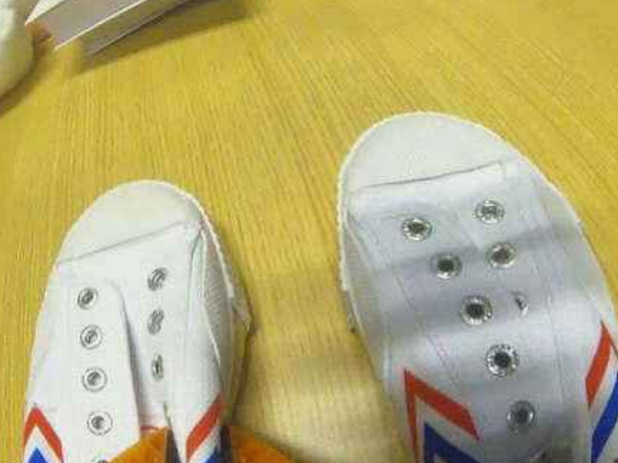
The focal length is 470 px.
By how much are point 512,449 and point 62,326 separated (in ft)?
0.500

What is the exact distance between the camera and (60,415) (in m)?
0.127

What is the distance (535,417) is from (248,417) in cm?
10.6

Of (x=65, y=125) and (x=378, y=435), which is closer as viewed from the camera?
(x=378, y=435)

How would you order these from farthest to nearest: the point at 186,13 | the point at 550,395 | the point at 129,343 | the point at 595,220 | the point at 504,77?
the point at 186,13, the point at 504,77, the point at 595,220, the point at 129,343, the point at 550,395

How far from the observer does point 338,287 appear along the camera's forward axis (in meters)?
0.190

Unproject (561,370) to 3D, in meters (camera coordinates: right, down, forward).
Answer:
(0.072, 0.041, 0.111)

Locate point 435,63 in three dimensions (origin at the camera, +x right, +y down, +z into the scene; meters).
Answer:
(0.077, -0.108, 0.247)

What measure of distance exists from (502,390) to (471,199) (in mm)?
70

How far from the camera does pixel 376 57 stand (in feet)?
0.852

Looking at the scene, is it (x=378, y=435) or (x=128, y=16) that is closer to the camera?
(x=378, y=435)

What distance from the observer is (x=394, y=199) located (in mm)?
157

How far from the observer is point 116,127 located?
278 mm

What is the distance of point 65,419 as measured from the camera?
4.96 inches

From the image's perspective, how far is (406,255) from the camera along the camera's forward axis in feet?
0.470

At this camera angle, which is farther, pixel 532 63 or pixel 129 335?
pixel 532 63

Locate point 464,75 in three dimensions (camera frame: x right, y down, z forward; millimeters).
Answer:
(90, -98, 238)

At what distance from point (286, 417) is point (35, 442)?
92 millimetres

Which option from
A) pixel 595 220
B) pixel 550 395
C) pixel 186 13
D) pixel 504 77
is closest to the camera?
pixel 550 395

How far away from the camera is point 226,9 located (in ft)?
1.080

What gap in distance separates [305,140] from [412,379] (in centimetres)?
15.3

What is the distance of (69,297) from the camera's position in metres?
0.154

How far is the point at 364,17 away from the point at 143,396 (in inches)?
11.27
